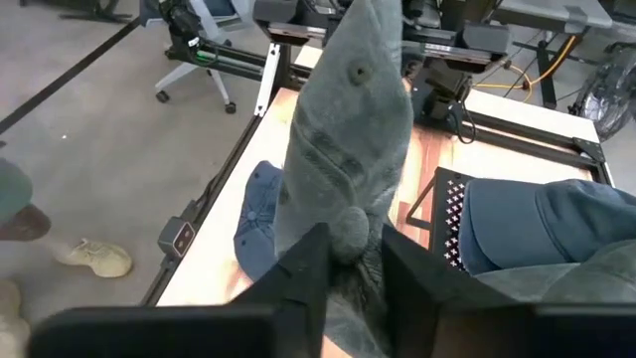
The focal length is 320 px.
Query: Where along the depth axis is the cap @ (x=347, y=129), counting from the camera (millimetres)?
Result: Roughly 112 millimetres from the viewpoint.
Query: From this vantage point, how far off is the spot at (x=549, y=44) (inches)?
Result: About 106.1 inches.
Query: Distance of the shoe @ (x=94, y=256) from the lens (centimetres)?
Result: Somewhere near 120.3 centimetres.
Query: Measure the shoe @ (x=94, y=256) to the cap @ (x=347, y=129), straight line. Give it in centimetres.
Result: The distance is about 143.1 centimetres.
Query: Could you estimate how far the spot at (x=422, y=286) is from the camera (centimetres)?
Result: Maybe 6.5 centimetres.
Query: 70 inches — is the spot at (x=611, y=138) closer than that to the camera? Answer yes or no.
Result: no
